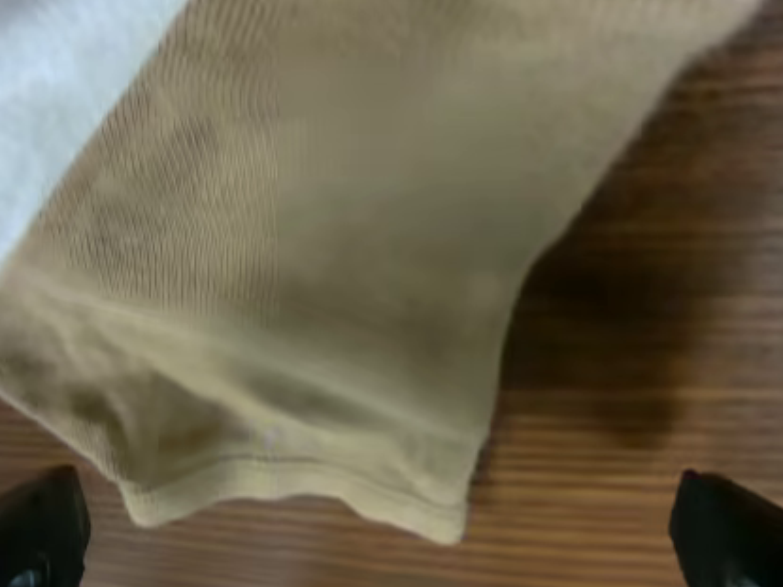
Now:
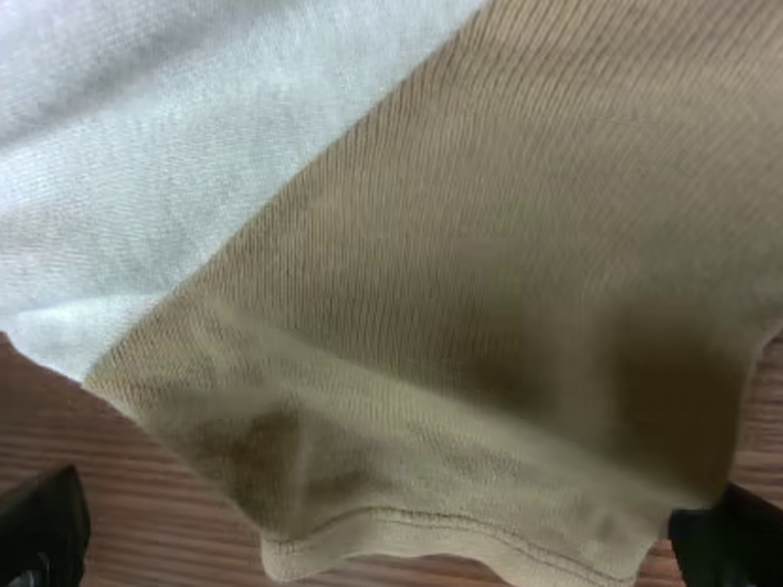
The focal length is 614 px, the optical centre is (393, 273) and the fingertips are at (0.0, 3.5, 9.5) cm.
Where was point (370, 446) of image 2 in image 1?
[217, 402]
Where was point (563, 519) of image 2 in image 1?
[395, 458]
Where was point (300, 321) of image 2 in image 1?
[112, 290]
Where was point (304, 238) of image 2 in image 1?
[96, 216]
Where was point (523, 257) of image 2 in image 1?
[286, 226]
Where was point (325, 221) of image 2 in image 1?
[109, 200]
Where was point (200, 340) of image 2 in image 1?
[39, 312]
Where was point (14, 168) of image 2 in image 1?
out of view
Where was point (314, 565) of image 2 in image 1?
[179, 509]
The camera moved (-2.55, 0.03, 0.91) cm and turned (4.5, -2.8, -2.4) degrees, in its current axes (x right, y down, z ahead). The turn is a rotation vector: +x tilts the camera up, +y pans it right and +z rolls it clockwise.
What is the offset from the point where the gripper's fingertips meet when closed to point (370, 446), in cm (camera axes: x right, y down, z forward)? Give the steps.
Match in image 1: (217, 402)
Lens distortion: small
Corrected for the turn = (217, 402) rotated by (-4.5, 2.8, 2.4) degrees = (240, 444)
Disparity in x = 240 - 370 = -130 px
Pixels from centre = 240 - 393 = -153 px
Depth = (focal length * move right - pixels from centre * move ahead) / disparity = (614 * (-2.55) - (-153) * 0.91) / (-130) = (-1565.7 - (-139.23)) / (-130) = -1426.47 / (-130) = 11.0 cm
Right of the camera = (x - centre x) * depth / focal length = (370 - 393) * 11.0 / 614 = -0.4 cm
Down from the camera = (y - centre y) * depth / focal length = (446 - 273) * 11.0 / 614 = 3.1 cm
From the fingertips = (right, down, depth) - fingertips = (-0.4, 3.1, 11.0) - (0.0, 3.5, 9.5) = (-0.4, -0.4, 1.5) cm
Between the fingers? no
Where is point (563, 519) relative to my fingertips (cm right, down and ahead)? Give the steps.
Match in image 1: (395, 458)
Lens distortion: small
Corrected for the turn = (395, 458) rotated by (-4.5, 2.8, 2.4) degrees = (417, 513)
Disparity in x = 417 - 563 = -146 px
Pixels from centre = 417 - 393 = 24 px
Depth = (focal length * move right - pixels from centre * move ahead) / disparity = (614 * (-2.55) - 24 * 0.91) / (-146) = (-1565.7 - 21.84) / (-146) = -1587.54 / (-146) = 10.9 cm
Right of the camera = (x - centre x) * depth / focal length = (563 - 393) * 10.9 / 614 = 3.0 cm
Down from the camera = (y - centre y) * depth / focal length = (519 - 273) * 10.9 / 614 = 4.4 cm
From the fingertips = (right, down, depth) - fingertips = (3.0, 4.4, 10.9) - (0.0, 3.5, 9.5) = (3.0, 0.9, 1.4) cm
Between the fingers? maybe
